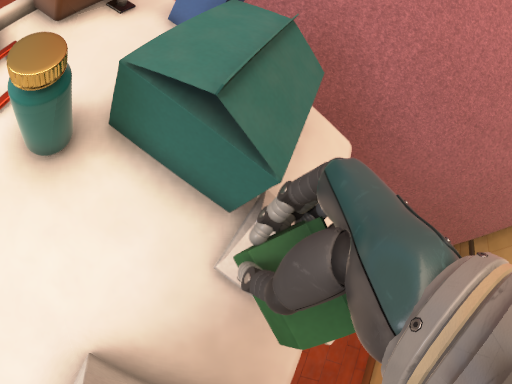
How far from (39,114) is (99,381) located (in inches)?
8.86

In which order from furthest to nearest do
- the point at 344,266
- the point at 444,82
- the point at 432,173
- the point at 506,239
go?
1. the point at 506,239
2. the point at 432,173
3. the point at 444,82
4. the point at 344,266

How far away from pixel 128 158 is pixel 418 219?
0.990ft

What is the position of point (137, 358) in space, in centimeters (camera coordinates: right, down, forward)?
(-12.4, 17.4, 21.7)

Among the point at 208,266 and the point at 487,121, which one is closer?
the point at 208,266

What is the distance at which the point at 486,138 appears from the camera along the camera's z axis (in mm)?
717

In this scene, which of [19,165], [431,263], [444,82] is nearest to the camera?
[431,263]

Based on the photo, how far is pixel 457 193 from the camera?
964 mm

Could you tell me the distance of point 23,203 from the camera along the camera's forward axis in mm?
203

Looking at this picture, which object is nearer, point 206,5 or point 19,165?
point 19,165

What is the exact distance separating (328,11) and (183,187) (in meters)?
0.723

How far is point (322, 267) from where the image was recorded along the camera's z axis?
3.71 inches

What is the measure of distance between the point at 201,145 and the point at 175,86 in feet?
0.213

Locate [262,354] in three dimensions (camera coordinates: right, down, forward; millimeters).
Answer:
(8, 208, 293)

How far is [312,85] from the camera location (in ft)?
1.158

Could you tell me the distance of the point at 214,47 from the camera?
0.244 meters

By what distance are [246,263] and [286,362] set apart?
8.97 inches

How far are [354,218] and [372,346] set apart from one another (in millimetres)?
47

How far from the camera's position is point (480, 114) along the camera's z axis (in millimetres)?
670

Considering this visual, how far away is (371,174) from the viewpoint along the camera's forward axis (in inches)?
4.54

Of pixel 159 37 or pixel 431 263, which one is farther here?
pixel 159 37

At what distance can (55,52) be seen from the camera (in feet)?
0.488

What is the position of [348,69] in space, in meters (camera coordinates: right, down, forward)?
(0.315, -0.417, 0.791)
